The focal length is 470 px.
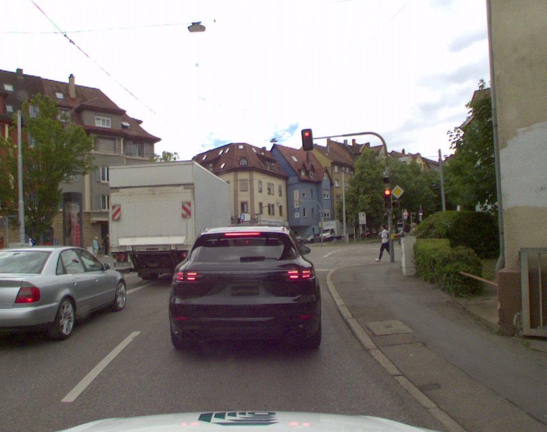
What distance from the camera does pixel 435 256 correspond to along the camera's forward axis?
10040mm

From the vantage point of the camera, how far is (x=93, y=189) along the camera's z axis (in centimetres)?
5162

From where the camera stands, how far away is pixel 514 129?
667 centimetres

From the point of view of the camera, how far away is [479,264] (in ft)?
30.7

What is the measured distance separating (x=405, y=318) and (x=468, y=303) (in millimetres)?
1215

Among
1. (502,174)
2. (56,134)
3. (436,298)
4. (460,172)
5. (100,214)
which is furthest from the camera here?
(100,214)

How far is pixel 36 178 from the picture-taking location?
96.7ft

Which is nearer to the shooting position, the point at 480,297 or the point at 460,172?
the point at 480,297

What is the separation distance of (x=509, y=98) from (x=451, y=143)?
10797 mm

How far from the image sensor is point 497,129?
675cm

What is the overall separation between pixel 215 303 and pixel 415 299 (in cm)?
488

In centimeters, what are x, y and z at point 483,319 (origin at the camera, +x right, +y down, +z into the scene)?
(295, 147, 703)

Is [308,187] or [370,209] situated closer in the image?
[370,209]

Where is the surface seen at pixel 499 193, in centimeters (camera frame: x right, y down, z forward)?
(294, -29, 658)

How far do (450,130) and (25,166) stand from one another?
26.3 meters

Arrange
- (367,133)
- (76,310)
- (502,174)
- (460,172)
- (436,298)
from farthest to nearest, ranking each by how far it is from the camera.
(367,133) → (460,172) → (436,298) → (76,310) → (502,174)

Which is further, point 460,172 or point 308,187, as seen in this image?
point 308,187

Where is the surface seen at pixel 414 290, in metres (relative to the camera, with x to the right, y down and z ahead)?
(2.93, 1.58, 10.39)

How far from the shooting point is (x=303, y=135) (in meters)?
23.1

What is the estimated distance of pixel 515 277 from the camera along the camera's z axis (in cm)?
647

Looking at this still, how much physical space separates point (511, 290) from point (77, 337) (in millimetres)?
6075

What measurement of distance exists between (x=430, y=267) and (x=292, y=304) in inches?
238

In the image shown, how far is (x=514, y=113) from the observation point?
22.0 ft
